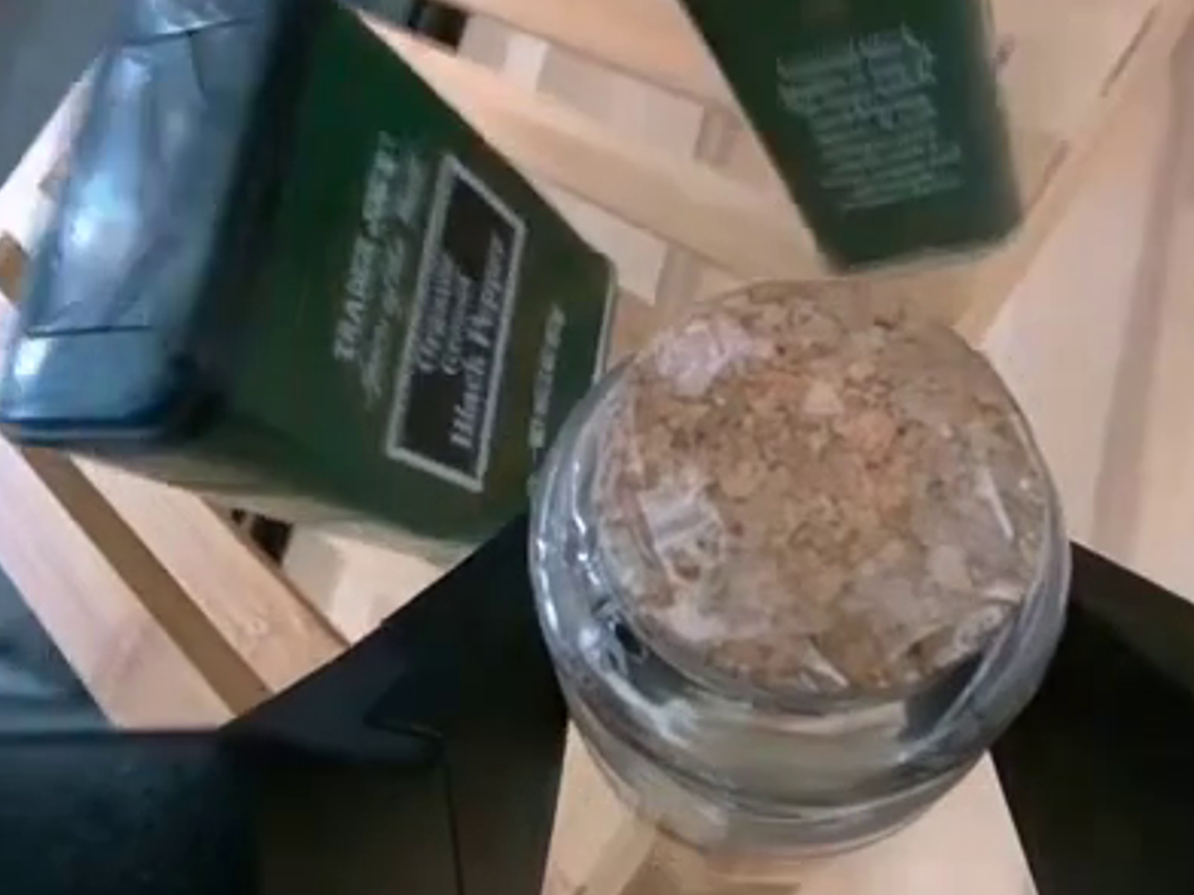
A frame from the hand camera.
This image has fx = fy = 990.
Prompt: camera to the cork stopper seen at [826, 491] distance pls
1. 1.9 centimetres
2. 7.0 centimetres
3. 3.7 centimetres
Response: 2

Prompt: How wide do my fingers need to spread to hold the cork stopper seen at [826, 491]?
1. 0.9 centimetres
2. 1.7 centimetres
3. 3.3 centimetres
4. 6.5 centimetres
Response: 3

